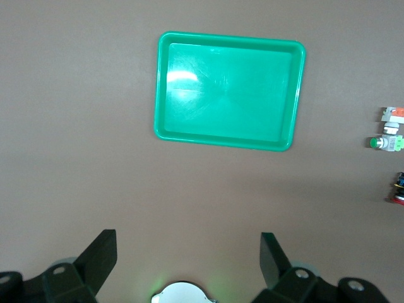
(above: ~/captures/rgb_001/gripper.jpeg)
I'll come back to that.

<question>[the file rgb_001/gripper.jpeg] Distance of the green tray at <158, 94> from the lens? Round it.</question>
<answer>23 inches.</answer>
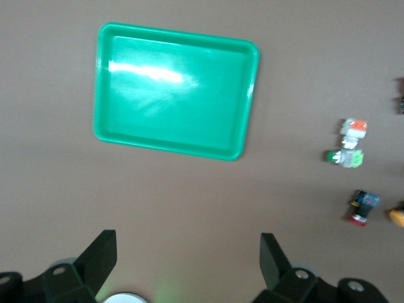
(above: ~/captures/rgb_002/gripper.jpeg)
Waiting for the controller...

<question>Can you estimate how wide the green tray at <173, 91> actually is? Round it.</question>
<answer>13 inches.</answer>
